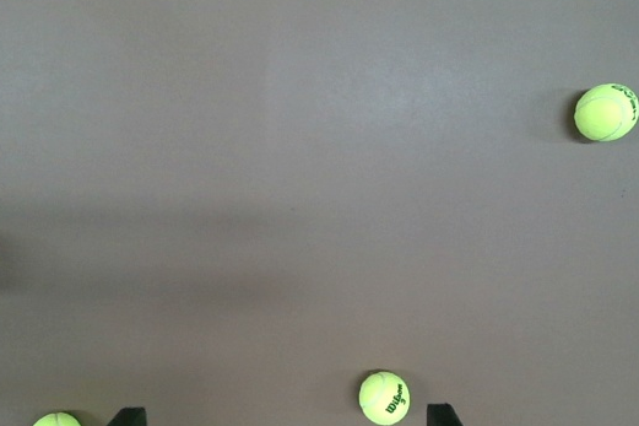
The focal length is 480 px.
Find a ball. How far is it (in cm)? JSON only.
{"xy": [608, 108], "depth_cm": 54.4}
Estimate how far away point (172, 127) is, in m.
0.60
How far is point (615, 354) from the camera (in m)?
0.66
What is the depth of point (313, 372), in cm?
67.1
